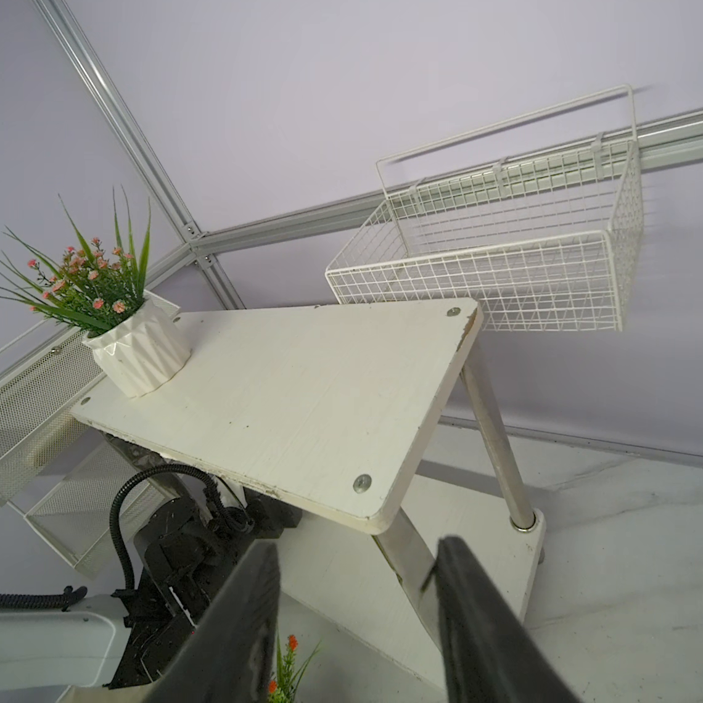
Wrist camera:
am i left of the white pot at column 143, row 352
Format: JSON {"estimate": false}
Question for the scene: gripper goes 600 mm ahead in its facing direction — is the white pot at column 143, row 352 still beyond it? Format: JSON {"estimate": false}
